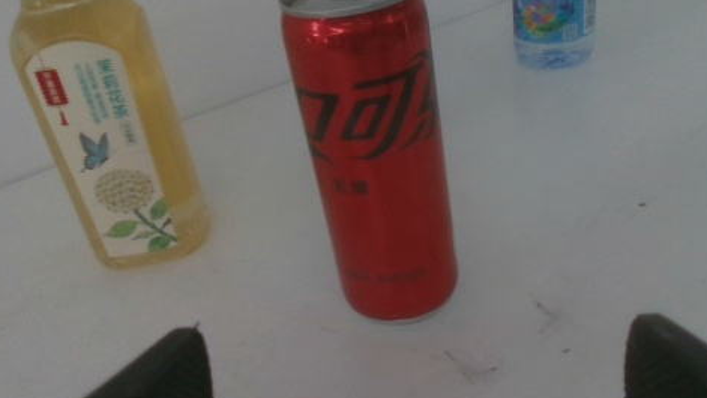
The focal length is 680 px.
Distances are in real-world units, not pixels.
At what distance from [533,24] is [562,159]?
0.500 ft

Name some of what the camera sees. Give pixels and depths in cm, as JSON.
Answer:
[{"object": "can", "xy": [370, 146], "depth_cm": 25.6}, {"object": "tea bottle", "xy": [102, 107], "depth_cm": 33.2}]

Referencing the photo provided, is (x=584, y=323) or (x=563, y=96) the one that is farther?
(x=563, y=96)

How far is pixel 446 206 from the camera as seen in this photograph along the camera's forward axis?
296 mm

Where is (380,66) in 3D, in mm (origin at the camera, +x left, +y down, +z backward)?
(-10, -46, -239)

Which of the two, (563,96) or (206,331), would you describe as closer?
(206,331)

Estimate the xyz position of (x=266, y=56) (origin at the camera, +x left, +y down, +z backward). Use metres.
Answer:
(0.074, -0.122, -0.588)

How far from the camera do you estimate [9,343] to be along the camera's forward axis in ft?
1.144

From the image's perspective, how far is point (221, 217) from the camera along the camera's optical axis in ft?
1.390

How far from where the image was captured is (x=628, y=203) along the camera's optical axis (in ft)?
1.192

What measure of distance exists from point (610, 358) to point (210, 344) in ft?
0.586

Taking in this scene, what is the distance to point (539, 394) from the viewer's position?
26.4cm

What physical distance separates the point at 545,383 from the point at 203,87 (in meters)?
0.397

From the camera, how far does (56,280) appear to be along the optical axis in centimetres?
39.2

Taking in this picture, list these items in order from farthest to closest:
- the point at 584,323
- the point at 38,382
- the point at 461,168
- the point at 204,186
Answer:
the point at 204,186, the point at 461,168, the point at 38,382, the point at 584,323

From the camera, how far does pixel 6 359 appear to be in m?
0.337

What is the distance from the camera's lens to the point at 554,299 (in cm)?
30.9

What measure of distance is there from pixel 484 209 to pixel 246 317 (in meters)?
0.143
